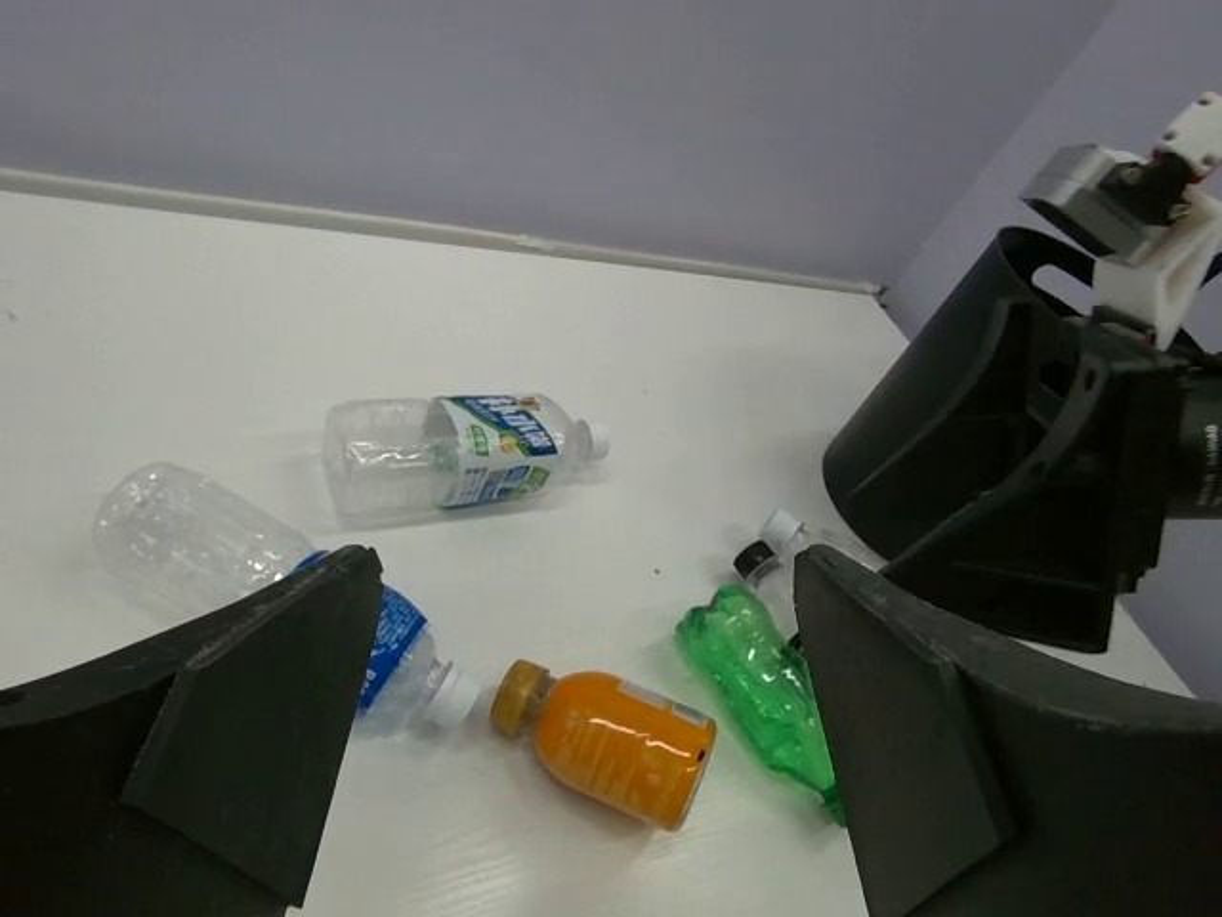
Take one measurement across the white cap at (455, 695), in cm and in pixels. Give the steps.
True size ≈ 2.8 cm
Endpoints: (439, 725), (467, 675)
Size in the image = √((467 - 439)² + (725 - 675)²) = 57 px
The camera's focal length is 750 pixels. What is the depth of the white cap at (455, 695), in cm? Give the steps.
Distance from the camera = focal length × true size / size in the image = 750 × 2.8 / 57 = 36.8 cm
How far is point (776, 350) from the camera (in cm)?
81.6
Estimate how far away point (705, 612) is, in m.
0.489
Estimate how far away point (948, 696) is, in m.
0.081
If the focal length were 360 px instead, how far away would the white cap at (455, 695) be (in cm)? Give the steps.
Distance from the camera = focal length × true size / size in the image = 360 × 2.8 / 57 = 17.7 cm
